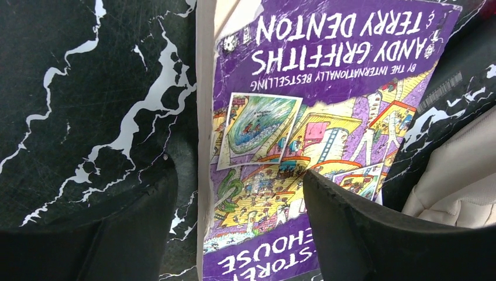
How far in front of the tool tip does the cover at (310, 116) sit along the approach axis, ignoring sideways offset (meters)?
0.011 metres
State whether the cover at (310, 116) appears left or right of the gripper.
right
